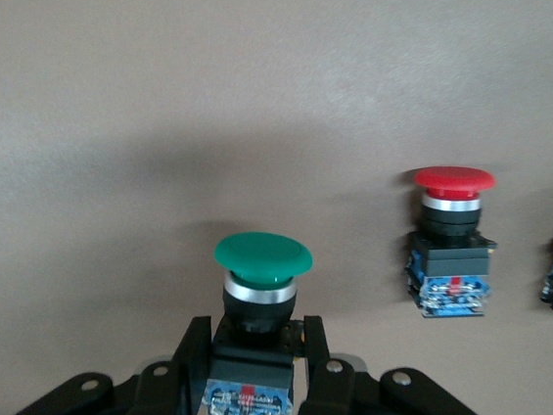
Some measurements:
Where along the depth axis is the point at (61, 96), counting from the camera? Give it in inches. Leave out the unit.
8.1

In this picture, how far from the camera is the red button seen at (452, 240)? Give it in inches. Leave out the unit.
7.6

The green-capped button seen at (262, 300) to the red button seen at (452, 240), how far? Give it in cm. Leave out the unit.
11.2

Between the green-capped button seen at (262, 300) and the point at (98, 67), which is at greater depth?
point at (98, 67)

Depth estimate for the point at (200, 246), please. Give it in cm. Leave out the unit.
22.2

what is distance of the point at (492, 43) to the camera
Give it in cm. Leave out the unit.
19.2

